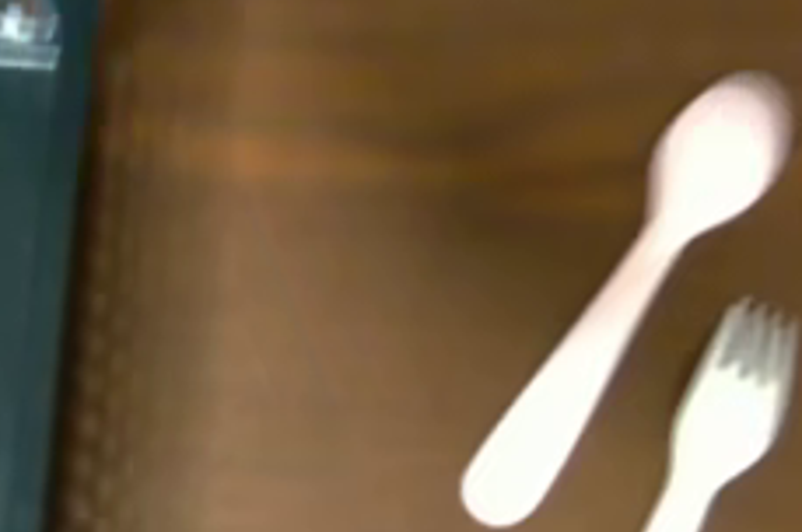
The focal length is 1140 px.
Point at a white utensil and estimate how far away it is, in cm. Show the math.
Position in the image: (723, 141)
Edges: (467, 504), (772, 81)
Span in the image = √((772 - 467)² + (504 - 81)²) = 521 px
Actual span ≈ 16.5 cm
Distance from the camera = focal length · actual span / span in the image = 1140 · 16.5 / 521 = 36.1 cm
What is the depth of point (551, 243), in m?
0.35
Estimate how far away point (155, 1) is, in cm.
36.1
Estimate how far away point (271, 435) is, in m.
0.34
